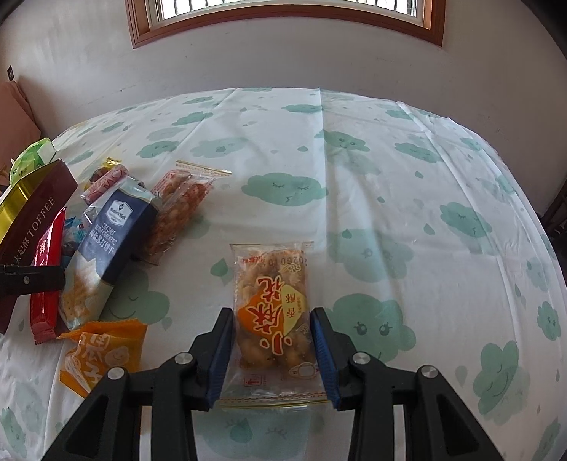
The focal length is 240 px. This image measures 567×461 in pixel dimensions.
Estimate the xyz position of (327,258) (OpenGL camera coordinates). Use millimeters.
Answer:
(29, -19, -153)

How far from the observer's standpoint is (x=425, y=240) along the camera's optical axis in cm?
16.4

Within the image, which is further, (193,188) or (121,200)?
(193,188)

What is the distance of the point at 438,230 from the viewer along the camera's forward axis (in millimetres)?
172

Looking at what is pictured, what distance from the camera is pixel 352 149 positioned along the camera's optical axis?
0.251 meters

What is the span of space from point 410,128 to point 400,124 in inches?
0.73

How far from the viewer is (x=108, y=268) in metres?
0.116

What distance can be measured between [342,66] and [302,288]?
1105mm

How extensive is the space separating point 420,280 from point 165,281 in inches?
6.94

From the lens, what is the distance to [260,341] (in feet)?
0.323

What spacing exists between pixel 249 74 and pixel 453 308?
46.50 inches

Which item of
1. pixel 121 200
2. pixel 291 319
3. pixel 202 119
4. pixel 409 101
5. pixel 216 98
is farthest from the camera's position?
pixel 409 101

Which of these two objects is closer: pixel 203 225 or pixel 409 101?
pixel 203 225

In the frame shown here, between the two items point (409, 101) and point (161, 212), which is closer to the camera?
point (161, 212)

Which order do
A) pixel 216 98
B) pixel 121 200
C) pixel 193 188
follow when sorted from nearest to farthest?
1. pixel 121 200
2. pixel 193 188
3. pixel 216 98

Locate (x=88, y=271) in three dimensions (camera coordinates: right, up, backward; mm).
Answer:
(-132, -25, -116)

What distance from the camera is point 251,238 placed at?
16.4cm

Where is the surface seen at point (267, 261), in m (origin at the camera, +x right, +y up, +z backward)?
(-0.009, -0.017, -0.123)

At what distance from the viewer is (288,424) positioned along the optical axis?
8.6 centimetres

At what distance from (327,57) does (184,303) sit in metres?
1.118

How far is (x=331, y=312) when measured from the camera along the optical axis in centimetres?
12.8

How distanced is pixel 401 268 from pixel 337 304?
56 millimetres

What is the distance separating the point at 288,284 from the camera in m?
0.114
